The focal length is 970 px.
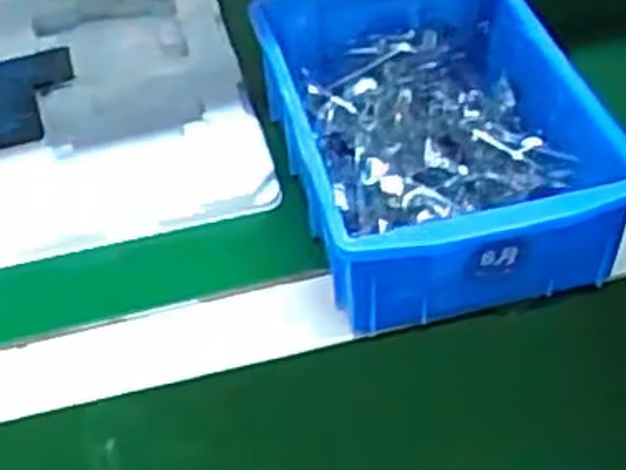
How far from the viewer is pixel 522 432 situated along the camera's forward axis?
400 millimetres

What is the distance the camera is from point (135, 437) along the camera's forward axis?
15.86 inches

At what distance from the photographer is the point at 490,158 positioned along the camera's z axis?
461 millimetres

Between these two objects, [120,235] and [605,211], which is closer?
[605,211]

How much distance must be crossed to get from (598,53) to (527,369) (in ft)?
0.841

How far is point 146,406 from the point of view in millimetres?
417

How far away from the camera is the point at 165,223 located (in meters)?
0.491

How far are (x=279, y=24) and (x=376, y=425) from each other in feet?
0.758

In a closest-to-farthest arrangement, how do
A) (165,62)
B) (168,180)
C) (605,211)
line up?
(605,211) < (168,180) < (165,62)

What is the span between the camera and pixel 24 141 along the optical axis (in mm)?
535

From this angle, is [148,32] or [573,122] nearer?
[573,122]

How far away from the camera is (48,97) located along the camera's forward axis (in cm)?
55.6

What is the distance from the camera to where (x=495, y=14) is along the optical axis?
535 mm

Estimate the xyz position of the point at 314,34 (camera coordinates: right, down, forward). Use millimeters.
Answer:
(0, -108, 540)

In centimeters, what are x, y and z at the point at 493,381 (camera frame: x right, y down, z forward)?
(7.8, 6.3, 42.2)

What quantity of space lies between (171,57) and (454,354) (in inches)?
10.28

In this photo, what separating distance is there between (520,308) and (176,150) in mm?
203

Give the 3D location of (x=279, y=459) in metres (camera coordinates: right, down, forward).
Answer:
(-0.014, 0.092, 0.391)

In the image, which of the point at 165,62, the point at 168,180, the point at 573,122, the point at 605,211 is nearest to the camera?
the point at 605,211

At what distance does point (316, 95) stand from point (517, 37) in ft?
0.342

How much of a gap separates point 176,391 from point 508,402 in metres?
0.142

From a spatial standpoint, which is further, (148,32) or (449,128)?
(148,32)

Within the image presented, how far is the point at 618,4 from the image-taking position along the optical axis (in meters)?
0.625
